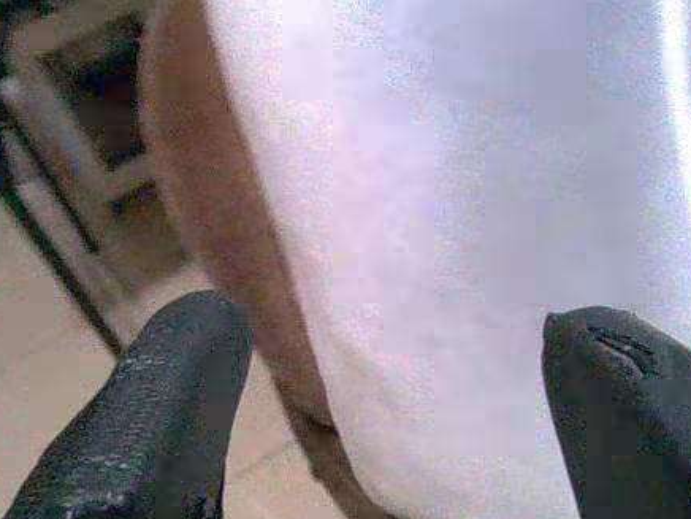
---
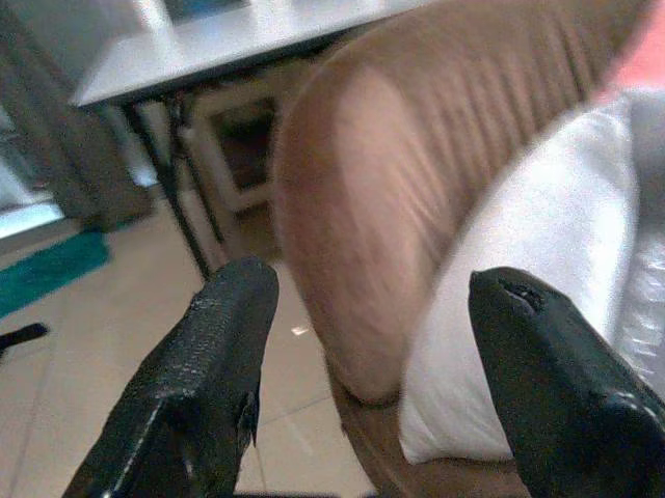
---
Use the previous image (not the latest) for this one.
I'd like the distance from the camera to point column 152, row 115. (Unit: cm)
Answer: 54.0
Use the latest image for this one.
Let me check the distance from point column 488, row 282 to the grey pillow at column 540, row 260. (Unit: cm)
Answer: 31.3
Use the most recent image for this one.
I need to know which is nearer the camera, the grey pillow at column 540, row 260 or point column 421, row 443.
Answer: grey pillow at column 540, row 260
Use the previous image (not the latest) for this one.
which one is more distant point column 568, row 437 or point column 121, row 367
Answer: point column 568, row 437
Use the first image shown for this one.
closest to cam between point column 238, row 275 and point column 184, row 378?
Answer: point column 184, row 378
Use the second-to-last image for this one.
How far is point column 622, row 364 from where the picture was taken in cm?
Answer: 7.8
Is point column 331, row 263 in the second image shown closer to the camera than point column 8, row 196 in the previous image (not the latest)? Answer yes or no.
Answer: Yes
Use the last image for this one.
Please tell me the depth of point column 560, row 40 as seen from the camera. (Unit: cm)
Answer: 65.7
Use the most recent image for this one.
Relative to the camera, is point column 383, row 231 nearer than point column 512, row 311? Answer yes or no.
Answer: No
